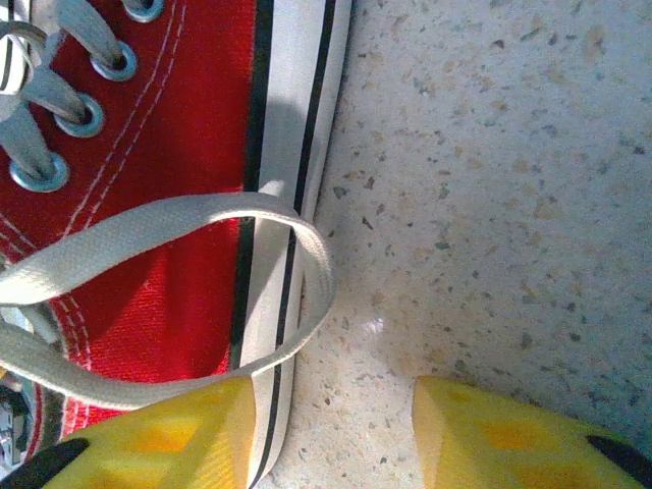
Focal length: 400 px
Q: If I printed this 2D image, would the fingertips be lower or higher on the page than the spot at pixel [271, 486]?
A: higher
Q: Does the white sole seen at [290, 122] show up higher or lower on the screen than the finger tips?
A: higher
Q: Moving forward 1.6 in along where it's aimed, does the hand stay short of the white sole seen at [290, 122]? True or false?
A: false
